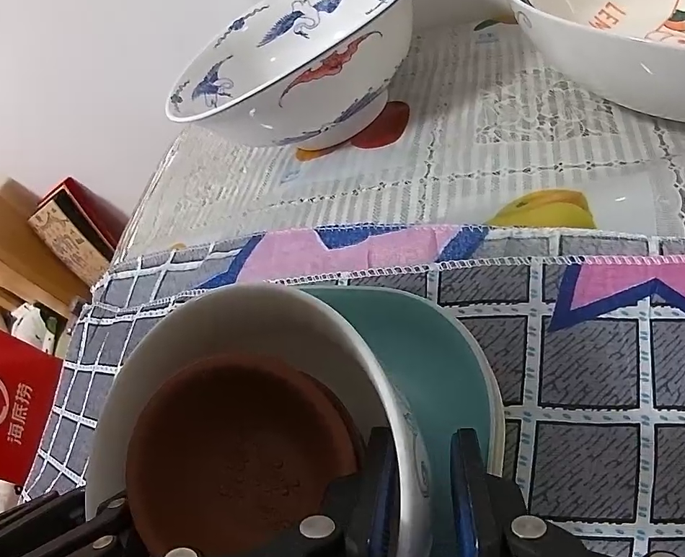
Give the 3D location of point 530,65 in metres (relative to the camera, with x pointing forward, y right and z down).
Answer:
(0.244, 0.113, -0.141)

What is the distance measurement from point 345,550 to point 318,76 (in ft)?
0.66

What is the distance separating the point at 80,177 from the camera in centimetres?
58.9

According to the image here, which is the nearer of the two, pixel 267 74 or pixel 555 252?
pixel 555 252

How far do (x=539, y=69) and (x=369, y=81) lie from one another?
110 mm

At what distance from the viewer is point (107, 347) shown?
29.1cm

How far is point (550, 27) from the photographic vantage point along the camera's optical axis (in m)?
0.15

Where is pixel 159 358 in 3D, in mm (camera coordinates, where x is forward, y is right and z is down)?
(144, -64, 26)

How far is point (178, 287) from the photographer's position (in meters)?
0.28

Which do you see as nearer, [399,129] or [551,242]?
[551,242]

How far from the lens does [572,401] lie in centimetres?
13.2

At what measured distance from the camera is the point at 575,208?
0.540 feet

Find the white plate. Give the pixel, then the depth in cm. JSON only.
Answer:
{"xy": [243, 307], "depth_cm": 13.7}

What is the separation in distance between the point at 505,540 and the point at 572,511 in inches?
2.77

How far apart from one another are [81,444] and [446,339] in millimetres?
262

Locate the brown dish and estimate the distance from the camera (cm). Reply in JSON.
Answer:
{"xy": [236, 444], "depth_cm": 12.4}

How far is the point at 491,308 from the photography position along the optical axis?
0.16 m

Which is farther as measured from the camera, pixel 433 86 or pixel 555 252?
pixel 433 86

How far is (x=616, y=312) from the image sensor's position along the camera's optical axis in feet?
0.45
